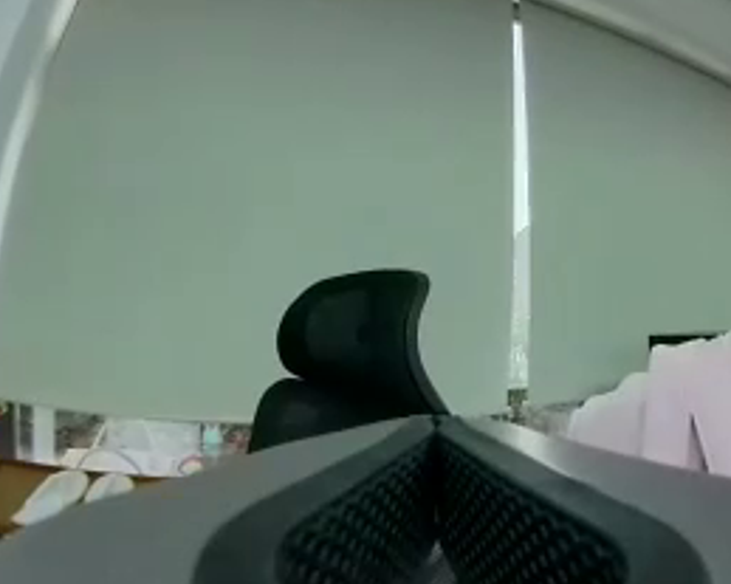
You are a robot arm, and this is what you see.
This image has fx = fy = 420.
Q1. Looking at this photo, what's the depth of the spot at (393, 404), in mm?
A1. The camera is 491 mm from the spot at (393, 404).

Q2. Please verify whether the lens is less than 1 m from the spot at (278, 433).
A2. Yes.

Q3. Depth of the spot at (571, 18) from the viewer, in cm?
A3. 166.3 cm, roughly.

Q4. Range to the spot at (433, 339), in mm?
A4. Roughly 1467 mm.

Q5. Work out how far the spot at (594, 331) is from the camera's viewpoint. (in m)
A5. I'd say 1.615 m.

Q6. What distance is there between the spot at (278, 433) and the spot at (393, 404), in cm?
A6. Looks like 29.9 cm.

